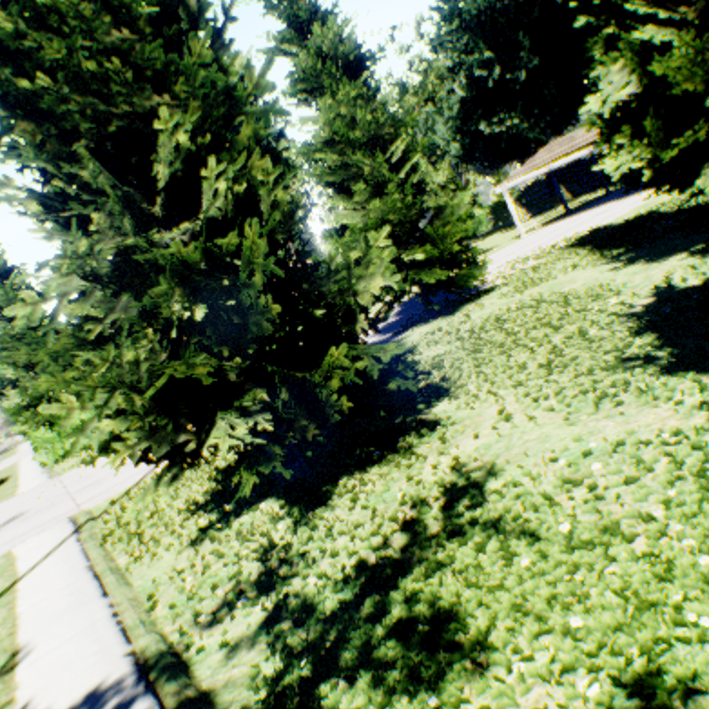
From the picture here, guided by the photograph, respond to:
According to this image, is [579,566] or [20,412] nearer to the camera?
[579,566]

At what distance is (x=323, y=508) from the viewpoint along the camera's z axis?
7565 millimetres

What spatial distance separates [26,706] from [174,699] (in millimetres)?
2117

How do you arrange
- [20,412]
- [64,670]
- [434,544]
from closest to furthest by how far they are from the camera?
[434,544] < [64,670] < [20,412]

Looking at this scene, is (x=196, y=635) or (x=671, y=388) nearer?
(x=196, y=635)

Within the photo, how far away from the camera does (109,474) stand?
58.6ft

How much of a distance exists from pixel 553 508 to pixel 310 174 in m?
15.7

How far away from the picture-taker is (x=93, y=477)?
1858 cm

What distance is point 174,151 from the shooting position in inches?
274

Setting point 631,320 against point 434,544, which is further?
point 631,320

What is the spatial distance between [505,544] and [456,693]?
153 centimetres

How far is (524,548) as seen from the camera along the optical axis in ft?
16.1

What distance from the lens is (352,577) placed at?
5.71m

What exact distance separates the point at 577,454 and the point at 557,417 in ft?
3.87

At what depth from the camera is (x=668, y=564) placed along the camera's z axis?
163 inches

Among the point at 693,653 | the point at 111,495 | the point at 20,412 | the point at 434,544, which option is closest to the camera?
the point at 693,653

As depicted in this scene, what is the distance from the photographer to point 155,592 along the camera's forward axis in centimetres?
736

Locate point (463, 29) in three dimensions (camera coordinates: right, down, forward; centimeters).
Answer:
(858, -2621, 4649)

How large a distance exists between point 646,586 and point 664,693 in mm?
889

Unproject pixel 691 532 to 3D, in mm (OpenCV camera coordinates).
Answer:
(2313, 1219, 4276)

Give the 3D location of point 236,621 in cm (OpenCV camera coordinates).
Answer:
(-120, 264, 581)

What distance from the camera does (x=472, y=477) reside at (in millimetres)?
6755

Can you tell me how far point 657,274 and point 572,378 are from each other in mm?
5457
